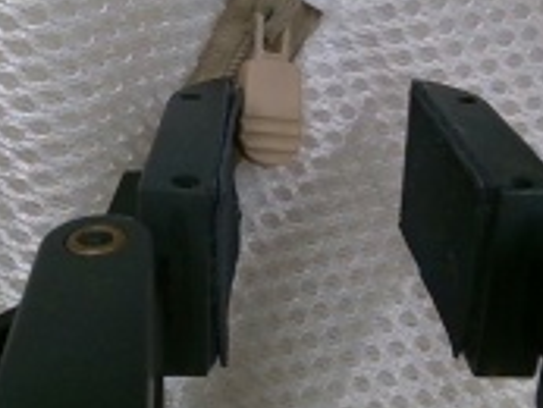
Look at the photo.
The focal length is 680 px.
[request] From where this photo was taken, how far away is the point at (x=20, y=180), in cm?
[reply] Approximately 14.2 centimeters.
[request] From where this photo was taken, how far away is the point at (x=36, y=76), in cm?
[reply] Approximately 14.0 centimeters.
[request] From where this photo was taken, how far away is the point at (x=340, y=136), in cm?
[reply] Approximately 14.8 centimeters.
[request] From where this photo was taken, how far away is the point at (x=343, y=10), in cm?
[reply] Approximately 14.5 centimeters.
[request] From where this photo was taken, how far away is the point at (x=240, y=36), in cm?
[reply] Approximately 14.7 centimeters.
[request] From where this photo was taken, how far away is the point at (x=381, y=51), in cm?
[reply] Approximately 14.7 centimeters.
